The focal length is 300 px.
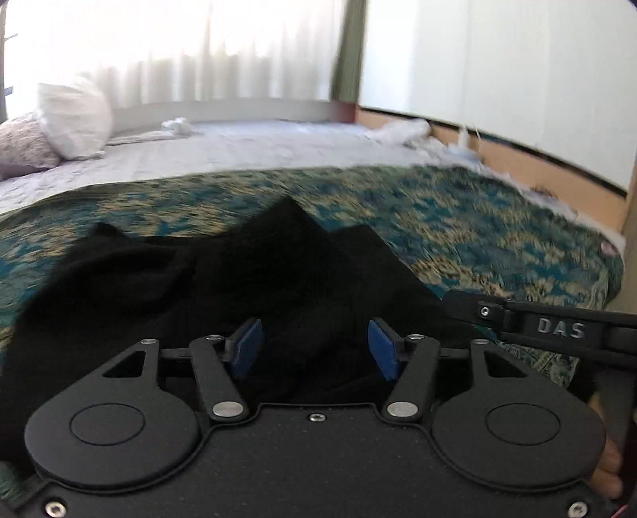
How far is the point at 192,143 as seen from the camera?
0.95 m

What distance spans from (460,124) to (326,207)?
968 millimetres

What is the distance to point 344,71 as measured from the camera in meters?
1.64

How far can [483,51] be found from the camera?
856 millimetres

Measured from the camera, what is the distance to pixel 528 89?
0.75m

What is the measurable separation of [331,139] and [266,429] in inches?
45.68

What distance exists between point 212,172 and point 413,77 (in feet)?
3.84

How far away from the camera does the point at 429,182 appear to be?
2.181 ft

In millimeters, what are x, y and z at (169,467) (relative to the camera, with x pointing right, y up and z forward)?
(-27, -40, 39)

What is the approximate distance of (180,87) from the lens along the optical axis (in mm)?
1321

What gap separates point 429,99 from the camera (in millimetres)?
1185

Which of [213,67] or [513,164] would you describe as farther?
[213,67]

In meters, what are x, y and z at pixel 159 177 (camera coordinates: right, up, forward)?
(-0.347, 0.164, 0.572)

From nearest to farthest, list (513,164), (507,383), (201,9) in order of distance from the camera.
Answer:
1. (507,383)
2. (513,164)
3. (201,9)

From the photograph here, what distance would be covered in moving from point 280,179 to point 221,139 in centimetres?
58.4

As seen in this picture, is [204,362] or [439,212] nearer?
[204,362]

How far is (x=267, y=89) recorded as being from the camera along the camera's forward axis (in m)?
1.56
